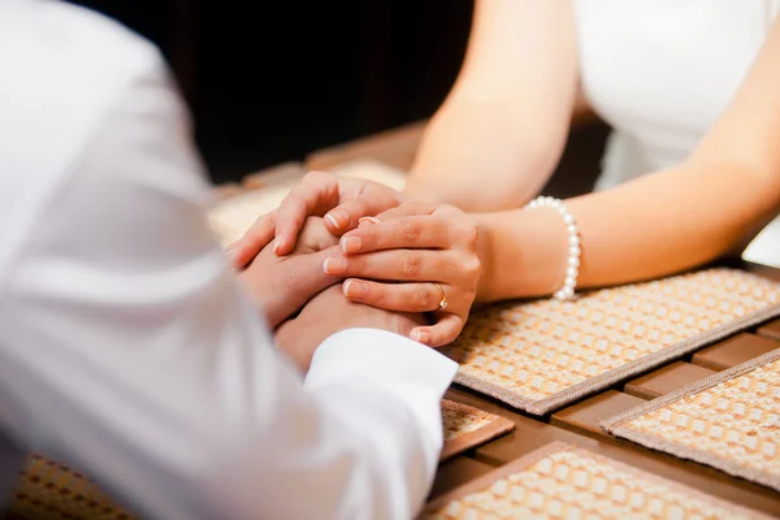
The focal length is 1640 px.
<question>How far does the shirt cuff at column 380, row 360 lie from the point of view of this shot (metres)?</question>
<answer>around 0.876 m</answer>
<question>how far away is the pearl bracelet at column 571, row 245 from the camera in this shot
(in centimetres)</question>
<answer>around 111.1 cm</answer>
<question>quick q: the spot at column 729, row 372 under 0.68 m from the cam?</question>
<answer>nope</answer>
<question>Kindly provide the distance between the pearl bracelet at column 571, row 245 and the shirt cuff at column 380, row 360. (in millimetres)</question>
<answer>around 274 mm</answer>
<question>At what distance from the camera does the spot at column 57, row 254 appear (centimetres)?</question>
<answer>around 69.1 cm</answer>
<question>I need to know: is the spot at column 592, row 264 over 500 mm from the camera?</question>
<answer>yep</answer>
